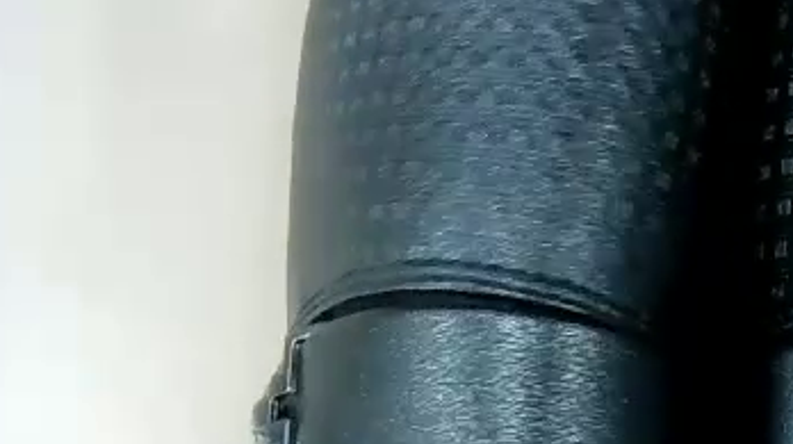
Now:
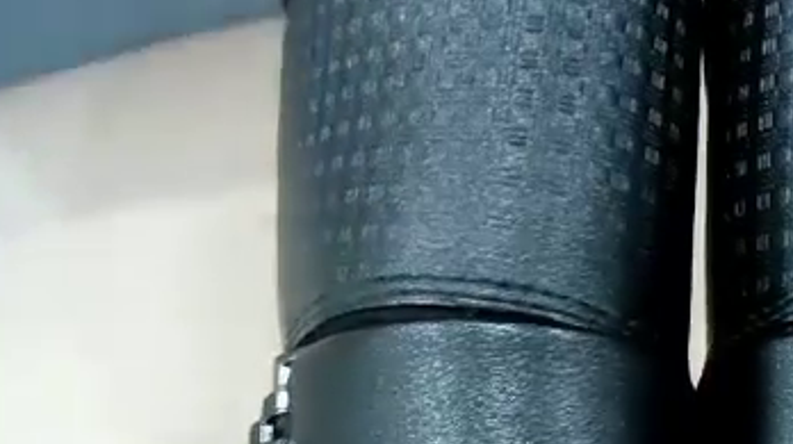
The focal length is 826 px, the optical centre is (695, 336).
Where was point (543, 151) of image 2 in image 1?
moved
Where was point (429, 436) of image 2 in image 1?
moved
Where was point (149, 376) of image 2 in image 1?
[31, 132]
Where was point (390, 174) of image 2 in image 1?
moved
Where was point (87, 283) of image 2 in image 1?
out of view
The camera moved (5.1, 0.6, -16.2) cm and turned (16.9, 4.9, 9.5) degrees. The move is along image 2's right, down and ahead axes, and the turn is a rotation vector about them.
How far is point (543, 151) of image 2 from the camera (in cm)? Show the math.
Match in image 1: it moved, so can't triangulate
Depth ≈ 10.3 cm
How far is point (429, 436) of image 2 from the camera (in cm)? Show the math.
Match in image 1: it moved, so can't triangulate
Depth ≈ 9.6 cm
